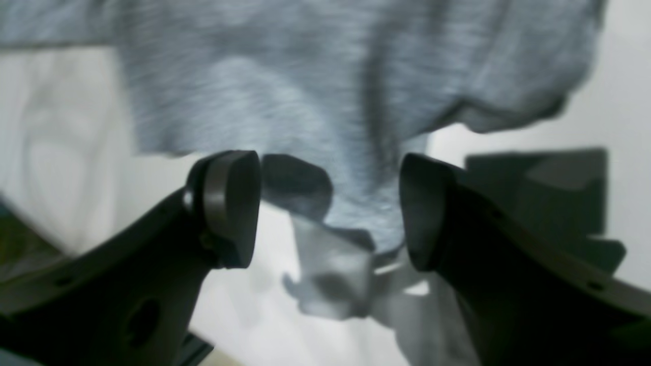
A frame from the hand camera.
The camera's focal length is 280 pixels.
Operator: which is deeper the spot at pixel 584,203 or the spot at pixel 51,227
Robot: Probably the spot at pixel 51,227.
Operator: Distance from camera to the spot at pixel 391,240: does it exceed 7 in? Answer yes or no.
Robot: no
Operator: I need to know which of the spot at pixel 406,296 and the spot at pixel 65,170 is farther from the camera.
Robot: The spot at pixel 65,170.
Operator: Which object has the greater depth, the spot at pixel 23,120 or the spot at pixel 277,240?
Robot: the spot at pixel 23,120
